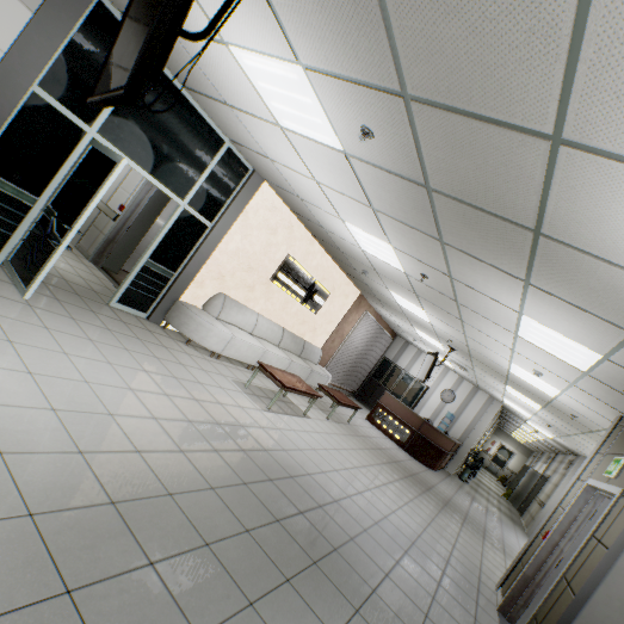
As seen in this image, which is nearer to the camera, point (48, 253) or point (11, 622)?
point (11, 622)

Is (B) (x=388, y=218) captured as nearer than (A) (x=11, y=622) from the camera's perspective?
No

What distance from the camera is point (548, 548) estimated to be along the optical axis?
4765mm

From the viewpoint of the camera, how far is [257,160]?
20.9 feet

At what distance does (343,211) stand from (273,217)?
8.30 ft

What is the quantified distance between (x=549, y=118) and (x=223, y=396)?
5.14 m

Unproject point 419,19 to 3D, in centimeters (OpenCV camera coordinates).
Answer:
(55, -147, 199)

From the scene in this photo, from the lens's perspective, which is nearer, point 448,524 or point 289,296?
point 448,524

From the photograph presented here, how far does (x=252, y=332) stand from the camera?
877 centimetres

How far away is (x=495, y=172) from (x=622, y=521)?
327cm

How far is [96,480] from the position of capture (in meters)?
2.62

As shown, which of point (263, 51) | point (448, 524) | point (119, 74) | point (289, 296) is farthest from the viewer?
point (289, 296)

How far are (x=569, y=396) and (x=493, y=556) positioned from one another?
351 centimetres

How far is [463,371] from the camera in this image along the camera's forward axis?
1289 cm

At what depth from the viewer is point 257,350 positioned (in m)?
8.18

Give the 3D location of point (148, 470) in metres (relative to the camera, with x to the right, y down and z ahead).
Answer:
(-1.29, 1.27, 3.06)

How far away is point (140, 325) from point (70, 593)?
5031 mm

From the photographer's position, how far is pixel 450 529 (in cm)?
696

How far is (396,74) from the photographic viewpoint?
2.44 m

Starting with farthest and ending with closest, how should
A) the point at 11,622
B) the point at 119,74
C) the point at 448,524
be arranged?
the point at 448,524
the point at 119,74
the point at 11,622

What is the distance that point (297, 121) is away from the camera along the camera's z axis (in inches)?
158

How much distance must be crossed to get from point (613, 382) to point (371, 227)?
3708 millimetres

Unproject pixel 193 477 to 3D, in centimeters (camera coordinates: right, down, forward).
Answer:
(-103, 146, 335)
